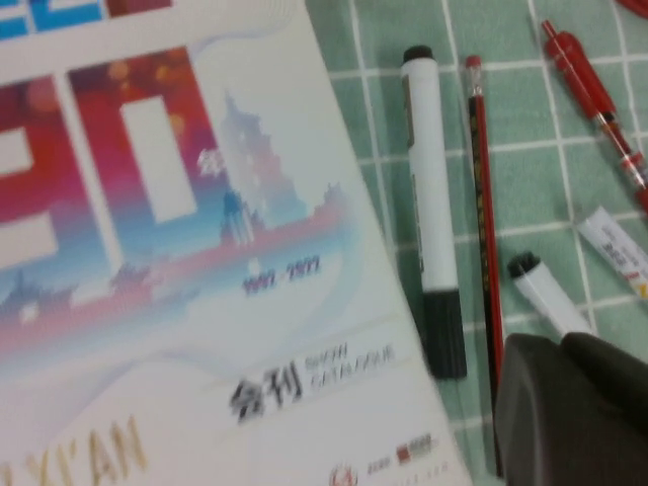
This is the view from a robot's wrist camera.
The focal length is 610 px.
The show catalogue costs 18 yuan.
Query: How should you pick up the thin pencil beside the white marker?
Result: Grip it gently across its middle
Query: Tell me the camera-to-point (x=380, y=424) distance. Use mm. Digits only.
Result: 235
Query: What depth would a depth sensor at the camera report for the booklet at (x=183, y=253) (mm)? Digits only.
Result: 228
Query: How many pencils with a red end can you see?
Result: One
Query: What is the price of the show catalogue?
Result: 18 yuan
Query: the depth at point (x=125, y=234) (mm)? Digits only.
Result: 224
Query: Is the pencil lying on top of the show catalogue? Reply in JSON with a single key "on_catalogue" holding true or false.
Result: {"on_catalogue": false}
